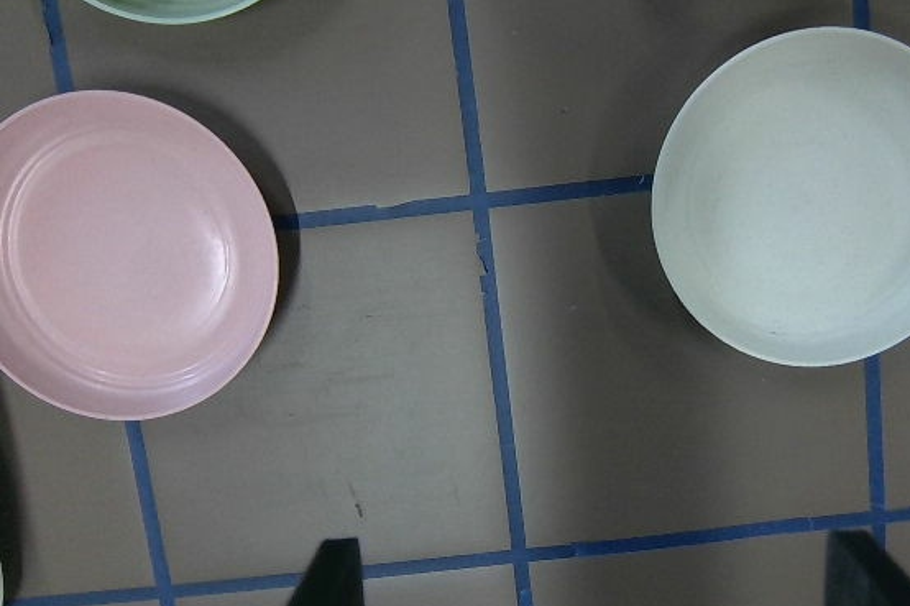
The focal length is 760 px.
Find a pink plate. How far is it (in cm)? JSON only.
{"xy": [133, 252], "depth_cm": 47.6}
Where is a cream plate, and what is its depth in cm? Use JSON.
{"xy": [822, 196], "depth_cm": 47.3}
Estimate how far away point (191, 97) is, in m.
0.47
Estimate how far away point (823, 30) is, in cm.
43.2
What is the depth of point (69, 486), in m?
0.50
